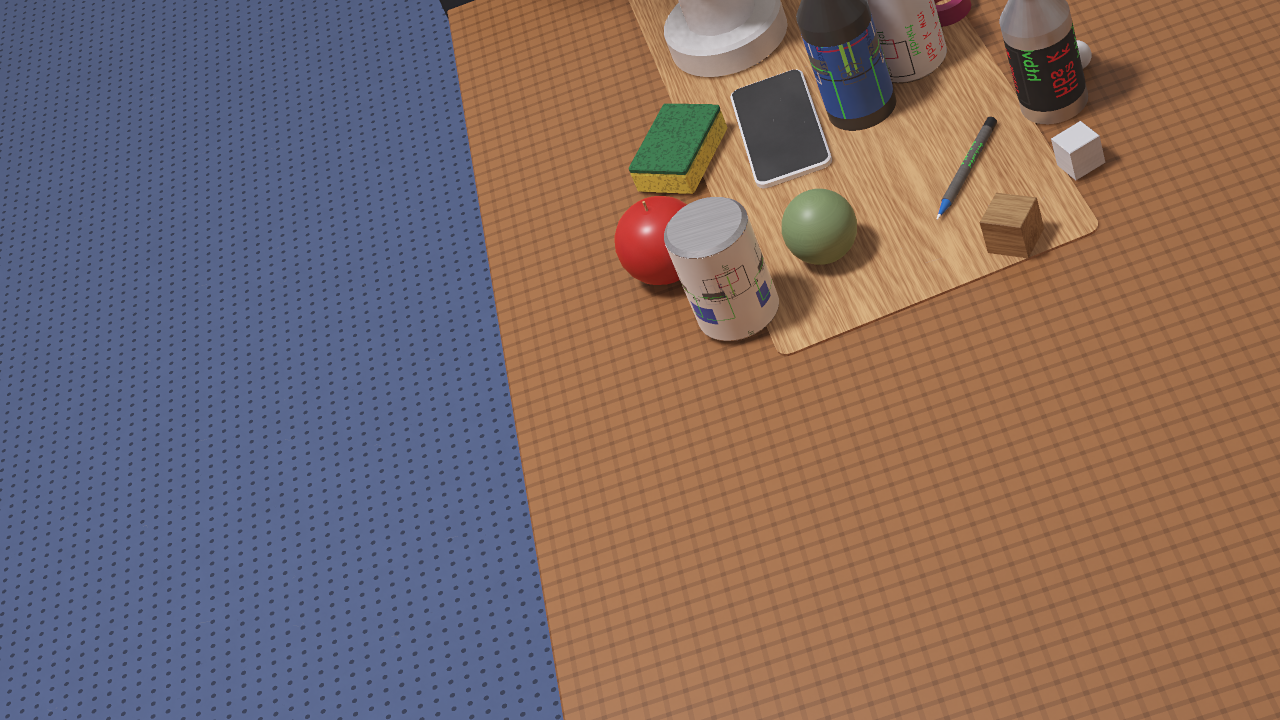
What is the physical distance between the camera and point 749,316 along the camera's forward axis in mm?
1839

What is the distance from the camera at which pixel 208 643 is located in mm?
3046

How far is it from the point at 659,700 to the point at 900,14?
71.1 cm

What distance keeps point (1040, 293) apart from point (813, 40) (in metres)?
0.330

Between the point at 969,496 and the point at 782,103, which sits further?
the point at 782,103

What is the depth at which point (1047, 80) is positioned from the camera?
1.892m

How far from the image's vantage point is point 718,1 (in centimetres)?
209.0

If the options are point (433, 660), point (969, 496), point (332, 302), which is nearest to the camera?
point (969, 496)

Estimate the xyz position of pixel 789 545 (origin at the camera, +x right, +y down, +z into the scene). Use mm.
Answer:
(118, 146, 1686)

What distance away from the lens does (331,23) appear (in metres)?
4.085

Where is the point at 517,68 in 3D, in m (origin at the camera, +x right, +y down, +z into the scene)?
(-0.129, -0.307, 2.253)

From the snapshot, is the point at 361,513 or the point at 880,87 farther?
the point at 361,513

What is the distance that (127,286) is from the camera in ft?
12.150

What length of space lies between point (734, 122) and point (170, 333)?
1748mm

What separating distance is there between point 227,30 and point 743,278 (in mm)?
2601

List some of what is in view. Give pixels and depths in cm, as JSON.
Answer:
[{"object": "phone", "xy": [780, 129], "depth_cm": 202.9}, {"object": "ball", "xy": [819, 226], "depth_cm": 184.6}]

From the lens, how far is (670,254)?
1.812 meters

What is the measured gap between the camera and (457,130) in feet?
12.195
